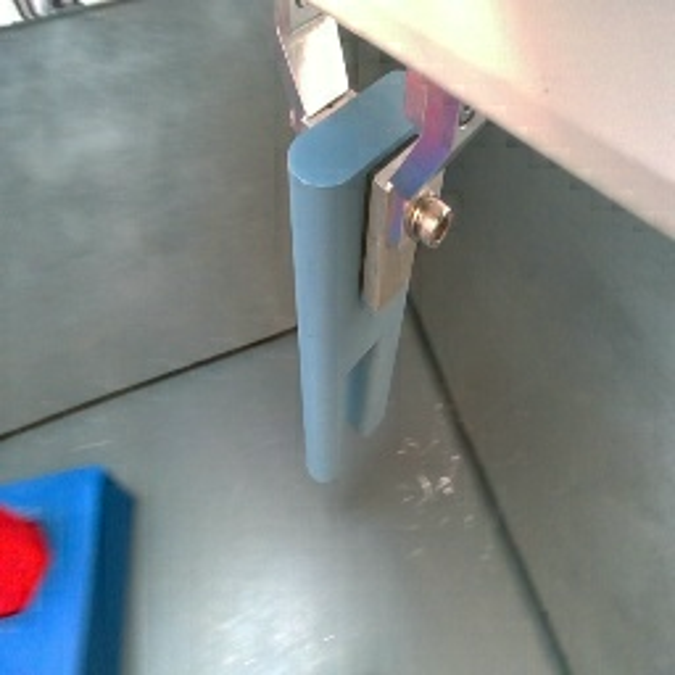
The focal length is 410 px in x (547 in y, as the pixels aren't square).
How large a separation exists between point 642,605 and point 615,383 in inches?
3.66

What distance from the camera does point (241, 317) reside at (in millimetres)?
348

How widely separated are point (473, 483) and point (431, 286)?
12.5 centimetres

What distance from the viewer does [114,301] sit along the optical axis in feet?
1.067

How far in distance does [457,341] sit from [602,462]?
11.6 cm

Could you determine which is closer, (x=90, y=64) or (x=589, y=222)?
(x=589, y=222)

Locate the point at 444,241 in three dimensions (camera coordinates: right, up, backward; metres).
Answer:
(0.097, 0.063, -0.349)

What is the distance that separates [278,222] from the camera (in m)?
0.340

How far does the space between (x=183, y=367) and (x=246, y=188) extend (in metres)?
0.123

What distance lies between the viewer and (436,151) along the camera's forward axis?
0.399 feet

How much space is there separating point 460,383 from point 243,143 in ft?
0.722

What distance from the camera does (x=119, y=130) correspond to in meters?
0.306

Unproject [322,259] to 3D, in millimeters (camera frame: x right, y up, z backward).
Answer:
(-2, 20, -137)

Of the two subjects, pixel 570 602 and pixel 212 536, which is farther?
pixel 212 536

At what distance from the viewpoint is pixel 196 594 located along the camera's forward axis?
0.280m

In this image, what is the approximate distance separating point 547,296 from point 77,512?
0.326m

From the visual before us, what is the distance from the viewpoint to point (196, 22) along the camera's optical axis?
304 millimetres

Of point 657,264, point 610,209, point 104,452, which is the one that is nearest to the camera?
point 657,264

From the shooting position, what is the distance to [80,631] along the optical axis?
8.94 inches

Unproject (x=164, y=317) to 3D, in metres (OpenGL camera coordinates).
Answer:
(-0.134, 0.014, -0.335)

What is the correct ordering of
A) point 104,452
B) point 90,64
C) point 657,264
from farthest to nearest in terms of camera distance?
point 104,452 → point 90,64 → point 657,264

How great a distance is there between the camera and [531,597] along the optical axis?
0.272 m

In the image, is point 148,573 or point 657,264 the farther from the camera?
point 148,573
